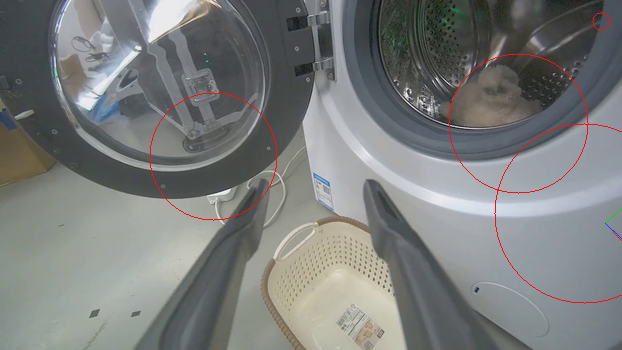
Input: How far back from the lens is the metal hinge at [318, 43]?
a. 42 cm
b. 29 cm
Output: a
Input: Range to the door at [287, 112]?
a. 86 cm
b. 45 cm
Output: b
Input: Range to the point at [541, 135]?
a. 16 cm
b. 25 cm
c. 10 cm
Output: b
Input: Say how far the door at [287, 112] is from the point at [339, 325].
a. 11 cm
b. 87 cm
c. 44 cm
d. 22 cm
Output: c
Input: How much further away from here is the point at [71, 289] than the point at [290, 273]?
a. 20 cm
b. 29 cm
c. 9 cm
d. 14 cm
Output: d
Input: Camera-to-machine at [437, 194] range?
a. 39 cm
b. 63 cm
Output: a
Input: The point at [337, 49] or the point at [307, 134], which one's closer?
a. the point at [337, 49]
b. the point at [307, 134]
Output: a
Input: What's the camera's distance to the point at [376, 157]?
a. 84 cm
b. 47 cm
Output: b
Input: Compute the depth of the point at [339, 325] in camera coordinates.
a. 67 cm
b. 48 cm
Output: b
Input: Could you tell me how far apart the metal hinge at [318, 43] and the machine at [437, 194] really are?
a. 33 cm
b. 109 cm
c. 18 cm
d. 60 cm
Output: a
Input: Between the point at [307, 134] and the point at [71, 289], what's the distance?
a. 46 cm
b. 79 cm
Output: b
